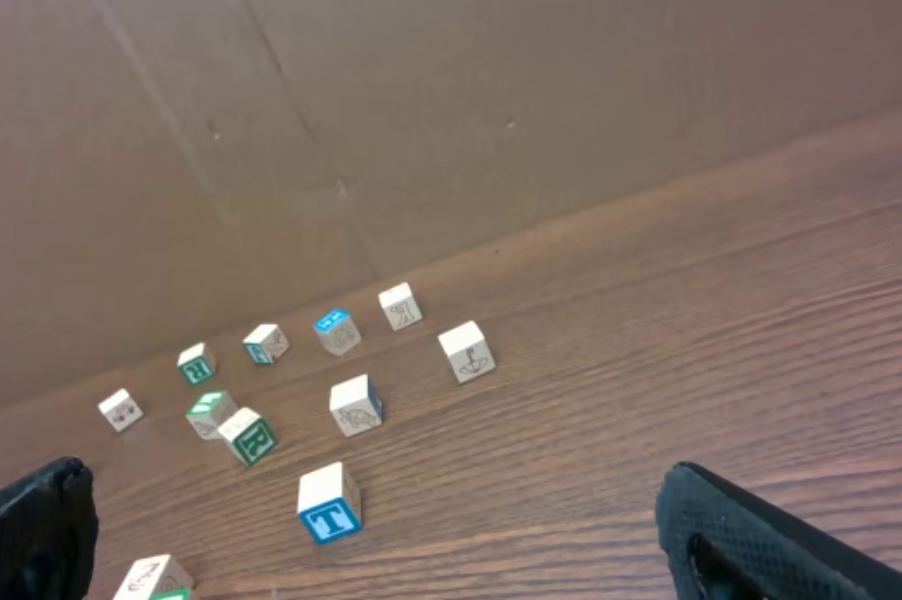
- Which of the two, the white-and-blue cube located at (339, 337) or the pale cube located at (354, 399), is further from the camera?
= white-and-blue cube
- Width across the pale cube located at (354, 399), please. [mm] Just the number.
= 35
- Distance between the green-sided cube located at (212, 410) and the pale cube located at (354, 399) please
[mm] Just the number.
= 151
